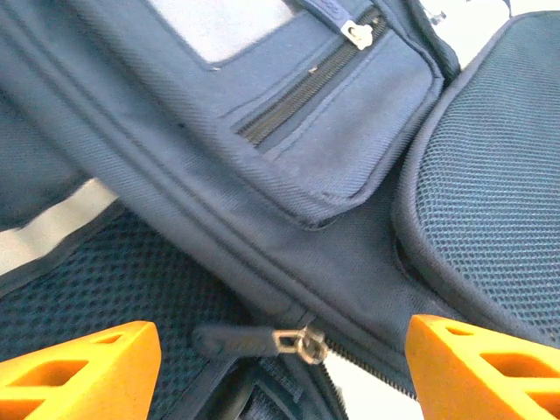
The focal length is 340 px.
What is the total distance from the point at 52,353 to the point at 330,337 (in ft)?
0.239

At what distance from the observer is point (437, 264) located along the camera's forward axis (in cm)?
10.3

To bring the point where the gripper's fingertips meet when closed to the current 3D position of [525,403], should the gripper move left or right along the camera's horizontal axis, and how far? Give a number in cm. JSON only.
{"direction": "right", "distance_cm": 3.9}

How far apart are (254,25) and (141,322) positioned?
0.354 ft

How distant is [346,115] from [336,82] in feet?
0.051

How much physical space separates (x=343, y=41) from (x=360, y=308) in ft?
0.355

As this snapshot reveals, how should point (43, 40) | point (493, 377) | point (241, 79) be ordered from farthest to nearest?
point (241, 79) > point (43, 40) > point (493, 377)

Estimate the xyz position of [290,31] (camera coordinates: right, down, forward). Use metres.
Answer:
(0.005, -0.069, 0.132)

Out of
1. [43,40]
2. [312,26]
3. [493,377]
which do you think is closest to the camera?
[493,377]

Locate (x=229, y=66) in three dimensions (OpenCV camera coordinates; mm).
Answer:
(-15, -47, 112)

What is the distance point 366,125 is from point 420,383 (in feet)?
0.282

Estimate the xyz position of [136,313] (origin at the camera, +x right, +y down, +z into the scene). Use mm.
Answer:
(-43, 33, 105)

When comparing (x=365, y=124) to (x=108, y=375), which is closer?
(x=108, y=375)

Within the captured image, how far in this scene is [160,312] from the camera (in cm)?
10.8

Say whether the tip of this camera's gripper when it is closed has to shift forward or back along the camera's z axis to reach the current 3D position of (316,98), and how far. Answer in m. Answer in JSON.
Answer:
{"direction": "forward", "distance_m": 0.030}

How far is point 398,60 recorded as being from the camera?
15.2cm

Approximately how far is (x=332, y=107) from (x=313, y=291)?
2.65 inches

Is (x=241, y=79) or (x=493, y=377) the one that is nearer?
(x=493, y=377)

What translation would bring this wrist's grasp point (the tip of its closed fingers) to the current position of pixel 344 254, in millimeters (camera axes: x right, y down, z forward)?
(21, -19, 16)

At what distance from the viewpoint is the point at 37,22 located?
8.8cm

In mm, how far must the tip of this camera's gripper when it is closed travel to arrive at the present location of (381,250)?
45

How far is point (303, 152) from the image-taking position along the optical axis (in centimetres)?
11.1

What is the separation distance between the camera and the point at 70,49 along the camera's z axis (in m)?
0.090

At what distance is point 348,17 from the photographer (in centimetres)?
14.5

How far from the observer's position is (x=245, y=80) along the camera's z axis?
0.113 m

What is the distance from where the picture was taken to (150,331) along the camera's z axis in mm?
87

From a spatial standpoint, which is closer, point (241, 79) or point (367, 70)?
point (241, 79)
